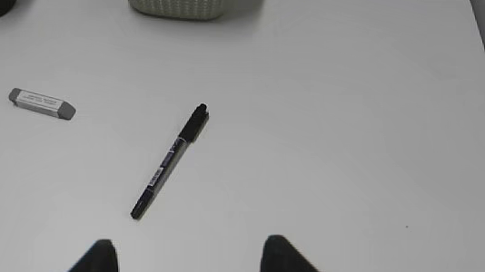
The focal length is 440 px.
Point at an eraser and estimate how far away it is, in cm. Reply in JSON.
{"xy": [29, 101], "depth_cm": 44.2}
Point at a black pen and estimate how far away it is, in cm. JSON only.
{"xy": [195, 123], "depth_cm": 43.2}
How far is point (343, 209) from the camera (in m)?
0.396
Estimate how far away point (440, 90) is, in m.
0.472
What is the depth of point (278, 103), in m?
0.459
